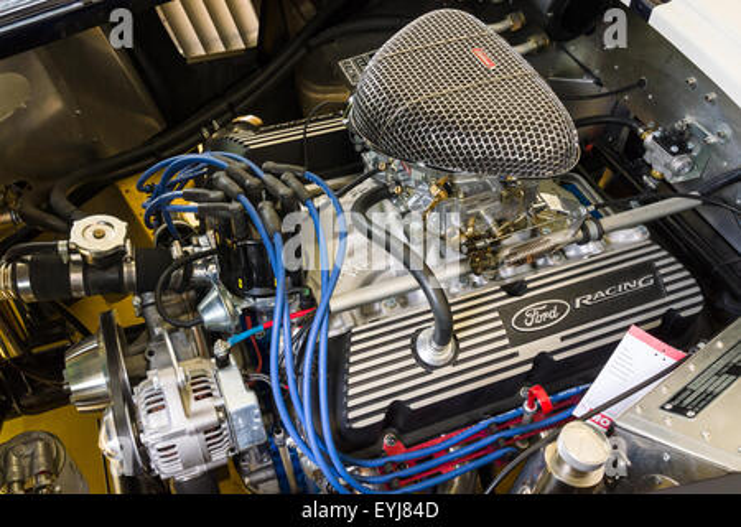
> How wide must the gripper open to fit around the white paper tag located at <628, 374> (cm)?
approximately 6.1 cm
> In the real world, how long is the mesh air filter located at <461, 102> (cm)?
approximately 26.2 cm
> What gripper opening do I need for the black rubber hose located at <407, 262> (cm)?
approximately 2.0 cm
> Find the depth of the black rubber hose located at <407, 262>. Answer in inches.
approximately 45.6 in
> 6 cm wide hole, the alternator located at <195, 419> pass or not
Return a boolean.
false
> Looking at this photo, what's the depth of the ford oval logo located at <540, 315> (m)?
approximately 1.279 m
